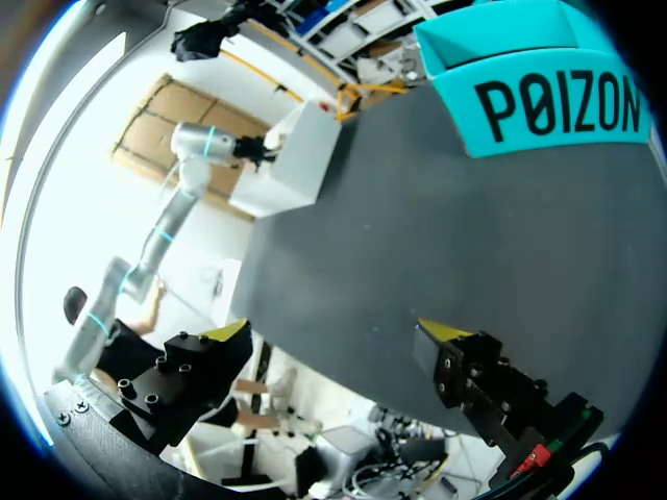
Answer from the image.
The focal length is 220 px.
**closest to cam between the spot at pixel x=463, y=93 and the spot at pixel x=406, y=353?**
The spot at pixel x=463, y=93 sits closer.

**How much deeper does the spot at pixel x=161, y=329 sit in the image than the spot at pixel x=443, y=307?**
My estimate is 88.6 cm.

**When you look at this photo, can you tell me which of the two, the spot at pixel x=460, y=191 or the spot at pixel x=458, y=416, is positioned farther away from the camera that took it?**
The spot at pixel x=460, y=191 lies farther out.

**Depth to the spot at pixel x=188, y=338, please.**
The spot at pixel x=188, y=338 sits about 7.2 cm away.

